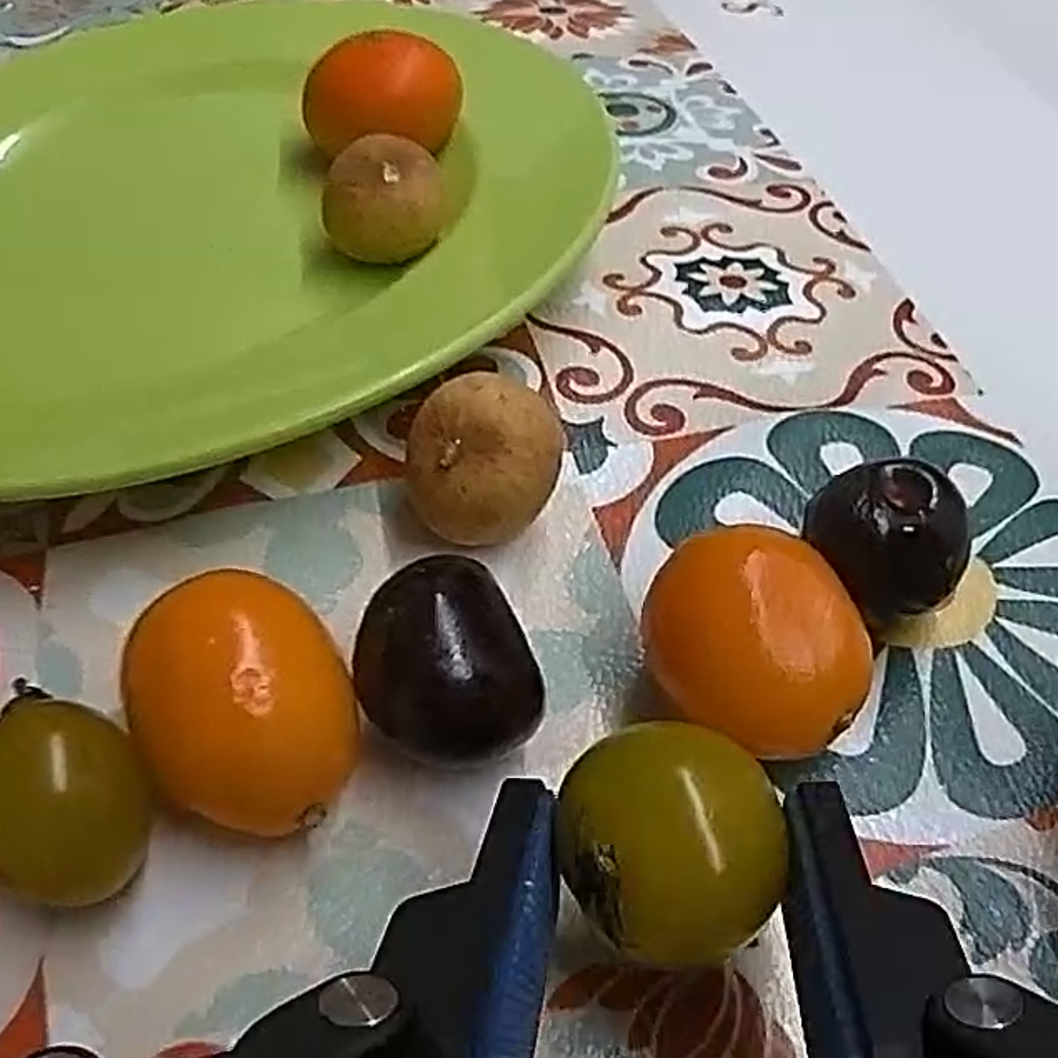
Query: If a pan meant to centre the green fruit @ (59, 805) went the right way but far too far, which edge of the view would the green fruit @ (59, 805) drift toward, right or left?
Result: Right.
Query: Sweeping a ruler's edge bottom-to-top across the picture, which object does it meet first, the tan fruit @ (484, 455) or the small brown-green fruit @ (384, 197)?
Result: The tan fruit.
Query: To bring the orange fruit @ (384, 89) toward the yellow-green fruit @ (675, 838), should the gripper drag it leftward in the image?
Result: No.
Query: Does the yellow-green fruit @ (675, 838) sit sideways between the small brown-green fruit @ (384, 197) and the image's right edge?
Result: Yes.
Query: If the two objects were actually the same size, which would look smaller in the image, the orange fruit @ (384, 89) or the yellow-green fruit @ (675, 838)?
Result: The orange fruit.
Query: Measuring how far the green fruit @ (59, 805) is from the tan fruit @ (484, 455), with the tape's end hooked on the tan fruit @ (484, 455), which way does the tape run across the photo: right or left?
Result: Left.
